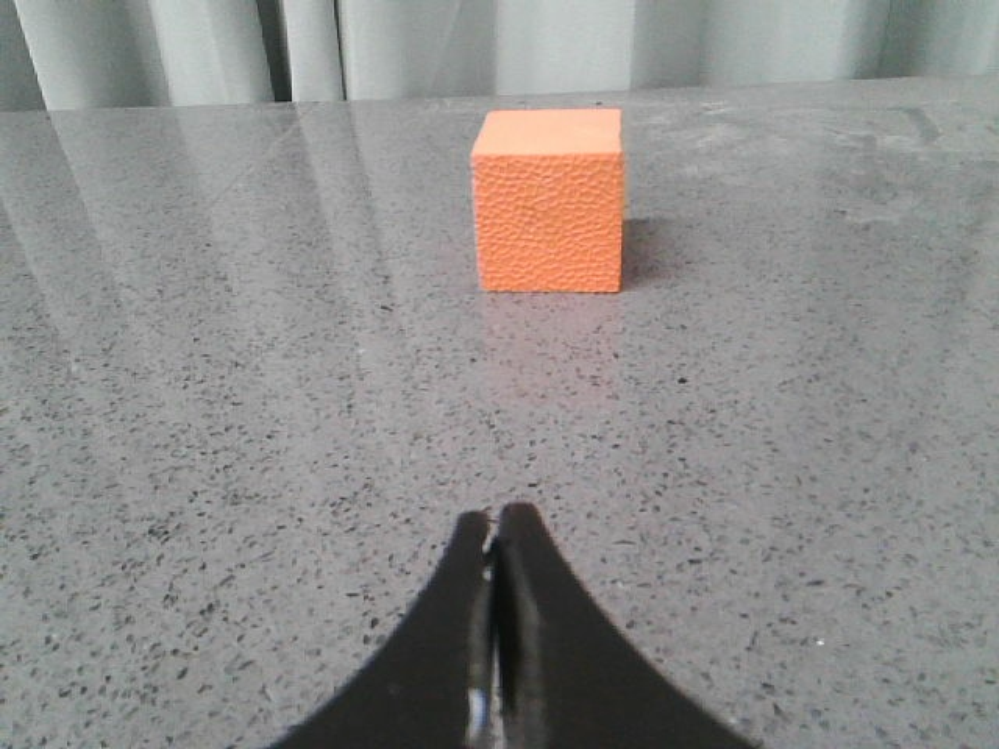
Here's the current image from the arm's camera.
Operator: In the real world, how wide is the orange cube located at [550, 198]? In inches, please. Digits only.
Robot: 2.3
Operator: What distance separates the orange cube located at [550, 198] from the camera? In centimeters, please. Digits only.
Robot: 30.3
